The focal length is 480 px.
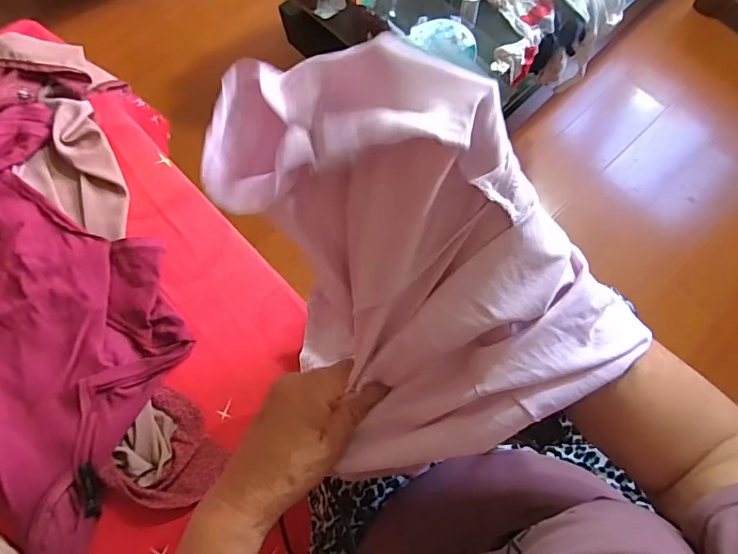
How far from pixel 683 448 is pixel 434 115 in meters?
0.255

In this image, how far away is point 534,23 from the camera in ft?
2.874

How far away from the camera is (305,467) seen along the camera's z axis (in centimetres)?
32.0

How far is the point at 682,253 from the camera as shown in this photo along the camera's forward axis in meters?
1.329

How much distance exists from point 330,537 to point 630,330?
14.51 inches

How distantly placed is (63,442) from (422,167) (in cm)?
59.2

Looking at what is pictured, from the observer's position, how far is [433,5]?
1.173 metres

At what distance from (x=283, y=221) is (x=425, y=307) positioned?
100 mm

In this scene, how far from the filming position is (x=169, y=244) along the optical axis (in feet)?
2.339

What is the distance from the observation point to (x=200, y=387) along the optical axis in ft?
2.125

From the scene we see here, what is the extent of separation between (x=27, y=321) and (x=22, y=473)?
0.187 meters

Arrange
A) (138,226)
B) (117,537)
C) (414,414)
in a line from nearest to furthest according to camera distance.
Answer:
(414,414), (117,537), (138,226)

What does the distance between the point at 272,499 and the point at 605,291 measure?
25.3cm

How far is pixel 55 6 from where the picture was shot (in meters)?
1.530

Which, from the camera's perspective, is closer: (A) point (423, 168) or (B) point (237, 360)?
(A) point (423, 168)

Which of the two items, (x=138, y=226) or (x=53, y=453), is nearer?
(x=53, y=453)

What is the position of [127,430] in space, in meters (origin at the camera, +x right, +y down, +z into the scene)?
(-0.296, 0.190, 0.630)

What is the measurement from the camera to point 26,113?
761 mm

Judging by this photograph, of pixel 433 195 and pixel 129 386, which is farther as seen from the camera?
pixel 129 386

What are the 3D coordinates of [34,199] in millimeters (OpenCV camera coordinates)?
(-459, -107, 715)

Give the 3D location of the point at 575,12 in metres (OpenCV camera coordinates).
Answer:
(0.381, -0.485, 0.858)

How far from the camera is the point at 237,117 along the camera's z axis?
0.284 meters

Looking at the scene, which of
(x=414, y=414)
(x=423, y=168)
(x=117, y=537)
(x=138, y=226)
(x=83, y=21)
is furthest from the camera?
(x=83, y=21)
